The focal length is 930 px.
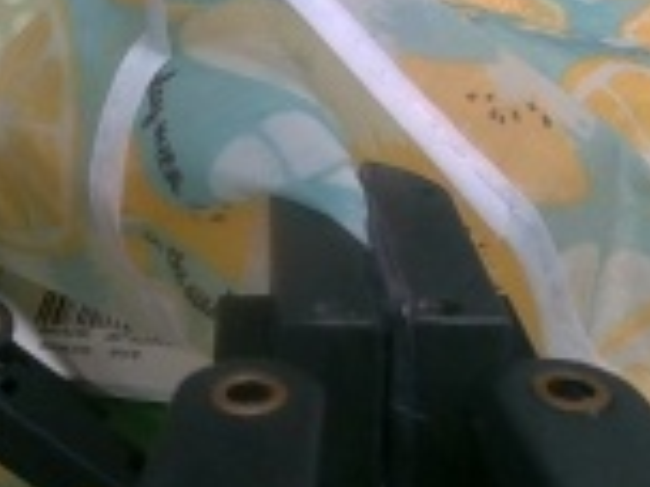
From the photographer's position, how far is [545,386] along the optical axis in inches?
3.02

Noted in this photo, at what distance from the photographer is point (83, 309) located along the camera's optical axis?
173 millimetres

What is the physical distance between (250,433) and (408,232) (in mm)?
36

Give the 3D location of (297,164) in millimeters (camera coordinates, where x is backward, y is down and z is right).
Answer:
(-123, -11, -4)

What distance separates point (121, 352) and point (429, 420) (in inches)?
3.99

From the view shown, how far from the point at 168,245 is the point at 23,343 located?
1.98 inches

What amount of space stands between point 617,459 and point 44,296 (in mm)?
133

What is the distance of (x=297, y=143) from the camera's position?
0.433ft

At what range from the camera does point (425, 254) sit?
9.3 cm

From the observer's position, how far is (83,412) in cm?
16.4

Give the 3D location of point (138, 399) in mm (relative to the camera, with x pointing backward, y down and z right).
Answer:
(-173, 29, -35)

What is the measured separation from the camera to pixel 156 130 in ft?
0.480

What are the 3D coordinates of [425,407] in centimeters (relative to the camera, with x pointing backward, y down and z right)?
(-8.2, 1.4, 0.9)

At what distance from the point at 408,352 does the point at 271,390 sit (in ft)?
0.045

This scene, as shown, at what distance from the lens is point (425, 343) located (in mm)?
81

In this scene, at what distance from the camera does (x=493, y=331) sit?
0.082 metres

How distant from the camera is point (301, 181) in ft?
0.386
